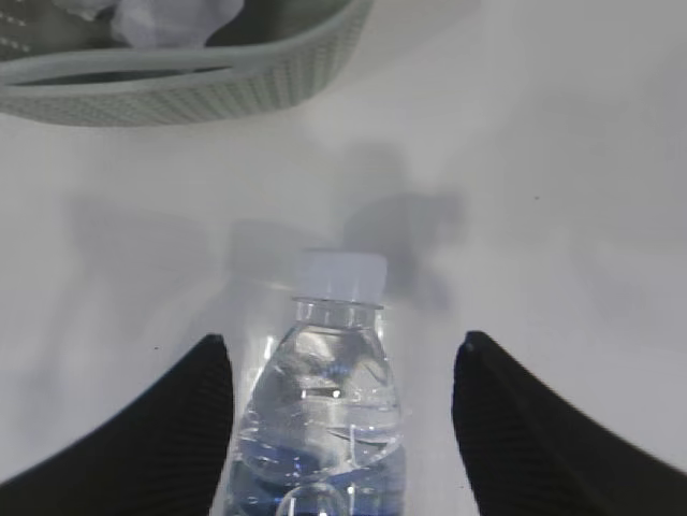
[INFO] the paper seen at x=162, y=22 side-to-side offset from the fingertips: left 0.059 metres
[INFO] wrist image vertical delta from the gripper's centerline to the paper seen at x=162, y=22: up 0.065 metres
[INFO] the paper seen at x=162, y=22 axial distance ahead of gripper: 0.099 metres
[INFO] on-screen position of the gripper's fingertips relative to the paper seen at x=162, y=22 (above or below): below
